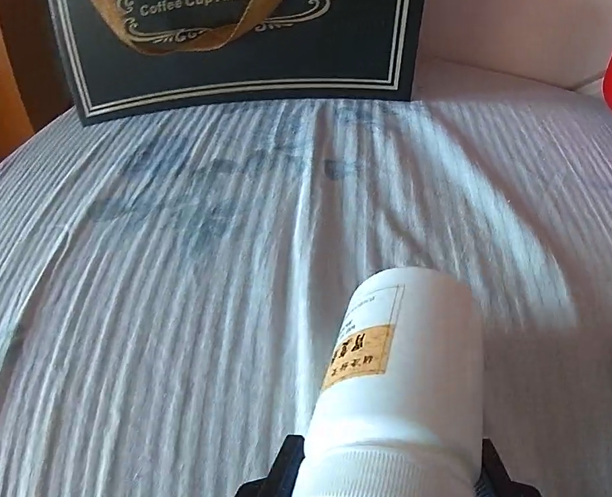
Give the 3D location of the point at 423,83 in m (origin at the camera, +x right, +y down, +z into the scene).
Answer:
(0.093, -0.147, 0.330)

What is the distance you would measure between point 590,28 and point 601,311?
1.110ft

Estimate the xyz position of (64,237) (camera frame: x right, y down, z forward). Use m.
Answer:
(-0.146, -0.015, 0.219)

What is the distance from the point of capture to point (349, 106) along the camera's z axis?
0.295m

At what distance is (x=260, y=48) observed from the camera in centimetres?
27.5

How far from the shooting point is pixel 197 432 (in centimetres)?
13.4

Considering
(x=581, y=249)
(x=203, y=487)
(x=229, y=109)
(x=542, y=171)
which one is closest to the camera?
(x=203, y=487)

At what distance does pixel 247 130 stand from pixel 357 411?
0.233 metres

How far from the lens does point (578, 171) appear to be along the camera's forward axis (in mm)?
242

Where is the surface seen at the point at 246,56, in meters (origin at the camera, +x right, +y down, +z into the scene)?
(-0.048, -0.142, 0.279)

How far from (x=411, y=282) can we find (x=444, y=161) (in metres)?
0.150

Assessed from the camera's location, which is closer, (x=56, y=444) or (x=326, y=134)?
(x=56, y=444)

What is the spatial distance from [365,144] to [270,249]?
0.104 meters

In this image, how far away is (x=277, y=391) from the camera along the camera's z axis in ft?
0.471

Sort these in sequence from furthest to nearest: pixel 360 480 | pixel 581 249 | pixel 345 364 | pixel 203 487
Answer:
pixel 581 249, pixel 203 487, pixel 345 364, pixel 360 480

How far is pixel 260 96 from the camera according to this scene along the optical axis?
0.305 meters

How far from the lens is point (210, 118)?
298 millimetres

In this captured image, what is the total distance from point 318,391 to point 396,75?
24.1cm

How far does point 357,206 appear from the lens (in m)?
0.212

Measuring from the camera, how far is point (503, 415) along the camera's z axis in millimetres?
128

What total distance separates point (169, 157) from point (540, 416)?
257 mm

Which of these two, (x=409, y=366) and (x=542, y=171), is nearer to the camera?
(x=409, y=366)

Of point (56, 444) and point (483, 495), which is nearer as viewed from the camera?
point (483, 495)
